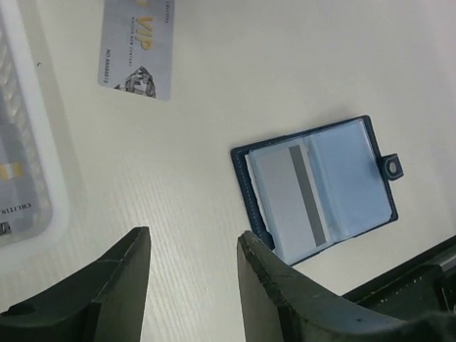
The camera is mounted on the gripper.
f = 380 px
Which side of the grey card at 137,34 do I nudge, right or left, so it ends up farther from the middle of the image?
right
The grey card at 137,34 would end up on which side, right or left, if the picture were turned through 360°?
left
